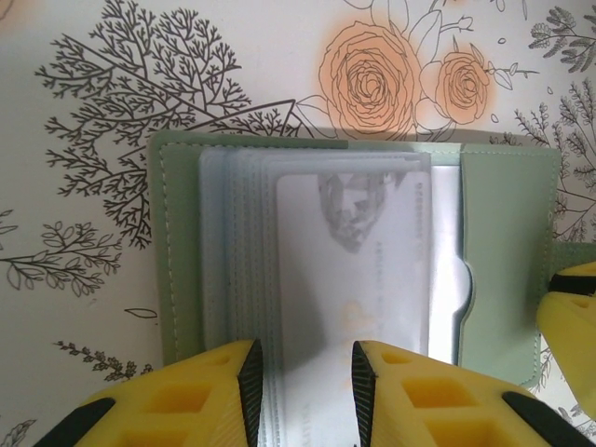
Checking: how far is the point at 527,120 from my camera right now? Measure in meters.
0.152 m from the camera.

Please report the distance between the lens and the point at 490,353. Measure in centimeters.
Estimated at 14.6 cm.

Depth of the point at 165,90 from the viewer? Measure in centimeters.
Looks like 9.1 cm.

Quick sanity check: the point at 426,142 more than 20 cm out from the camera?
No.

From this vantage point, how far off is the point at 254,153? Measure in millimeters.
The point at 254,153 sits about 98 mm away.

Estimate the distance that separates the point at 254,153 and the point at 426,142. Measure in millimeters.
roughly 62 mm

